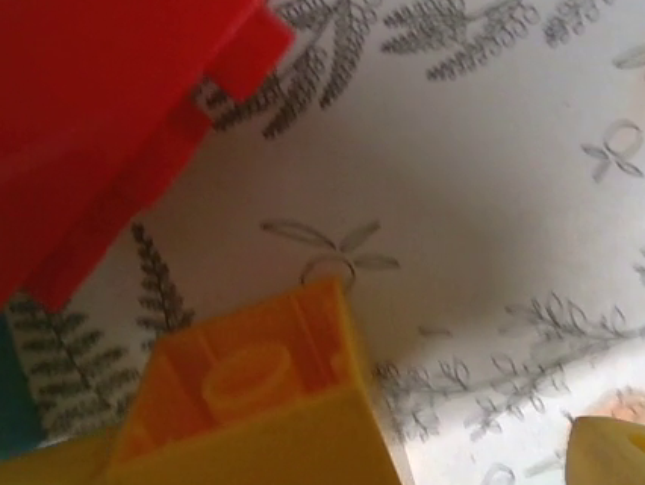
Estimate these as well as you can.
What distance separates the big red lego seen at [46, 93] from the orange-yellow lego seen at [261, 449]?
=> 1.7 inches or so.
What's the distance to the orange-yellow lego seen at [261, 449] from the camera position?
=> It's about 2.7 inches away.
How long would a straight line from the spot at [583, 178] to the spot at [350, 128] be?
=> Estimated: 1.5 inches.
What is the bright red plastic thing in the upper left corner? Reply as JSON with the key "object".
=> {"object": "toy building block"}
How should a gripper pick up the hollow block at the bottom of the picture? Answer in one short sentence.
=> Grip it gently by two opposite outer sides and lift it straight up.
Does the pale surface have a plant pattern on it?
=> Yes, leafy sprigs.
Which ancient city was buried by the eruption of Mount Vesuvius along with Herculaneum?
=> Pompeii
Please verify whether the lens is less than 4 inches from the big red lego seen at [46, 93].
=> yes
